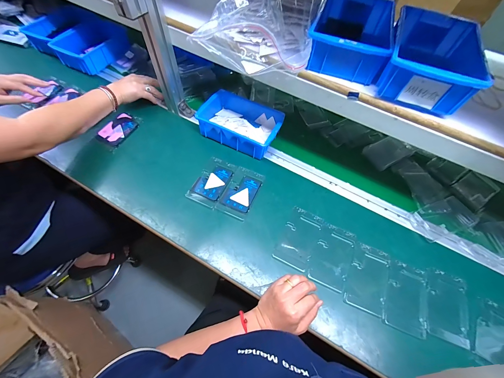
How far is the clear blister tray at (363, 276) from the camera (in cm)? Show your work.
Endpoints: (371, 246), (362, 310)
Actual size ≈ 13.0 cm
Size in the image = √((371 - 362)² + (310 - 246)²) = 65 px
Focal length ≈ 230 px
Distance = focal length × actual size / size in the image = 230 × 13.0 / 65 = 46.0 cm
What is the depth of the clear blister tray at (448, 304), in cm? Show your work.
Endpoints: (428, 269), (469, 349)
Actual size ≈ 17.5 cm
Size in the image = √((469 - 428)² + (349 - 269)²) = 90 px
Distance = focal length × actual size / size in the image = 230 × 17.5 / 90 = 44.7 cm
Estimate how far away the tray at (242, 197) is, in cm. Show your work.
Endpoints: (251, 170), (228, 215)
Actual size ≈ 11.9 cm
Size in the image = √((251 - 228)² + (215 - 170)²) = 51 px
Distance = focal length × actual size / size in the image = 230 × 11.9 / 51 = 53.7 cm
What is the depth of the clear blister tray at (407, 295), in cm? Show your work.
Endpoints: (404, 263), (404, 333)
Actual size ≈ 13.6 cm
Size in the image = 333 - 263 = 70 px
Distance = focal length × actual size / size in the image = 230 × 13.6 / 70 = 44.7 cm
